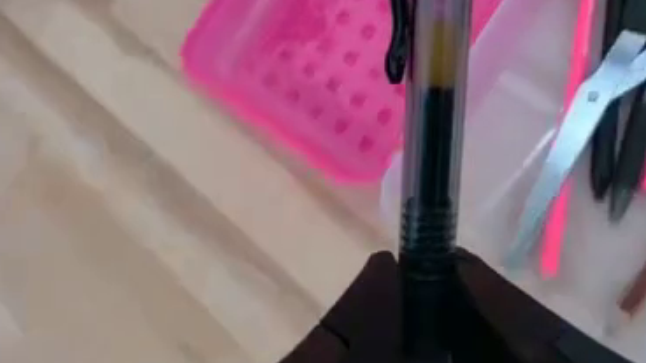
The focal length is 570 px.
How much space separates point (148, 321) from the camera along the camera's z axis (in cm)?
31.9

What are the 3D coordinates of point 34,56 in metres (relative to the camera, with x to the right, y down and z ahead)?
(-0.184, -0.080, 0.376)

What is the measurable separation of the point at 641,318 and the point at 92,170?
0.303 metres

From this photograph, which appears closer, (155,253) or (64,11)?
(155,253)

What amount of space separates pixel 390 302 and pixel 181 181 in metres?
0.260

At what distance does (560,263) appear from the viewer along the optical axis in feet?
0.824

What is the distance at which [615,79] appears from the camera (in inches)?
9.68

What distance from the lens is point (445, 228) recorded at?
0.090 m

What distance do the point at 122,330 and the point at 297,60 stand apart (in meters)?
0.177

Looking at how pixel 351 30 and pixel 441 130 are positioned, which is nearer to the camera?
pixel 441 130

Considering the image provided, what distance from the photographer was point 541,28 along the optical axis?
266 mm

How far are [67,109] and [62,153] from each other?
27mm

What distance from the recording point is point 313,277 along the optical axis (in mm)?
290

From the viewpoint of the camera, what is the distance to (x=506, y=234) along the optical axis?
0.855 feet

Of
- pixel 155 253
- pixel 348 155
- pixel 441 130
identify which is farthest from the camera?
pixel 155 253

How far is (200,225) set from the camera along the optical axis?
1.040 feet

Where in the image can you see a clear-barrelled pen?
[429,69]

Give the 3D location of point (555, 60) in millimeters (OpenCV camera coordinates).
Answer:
(111, -58, 262)
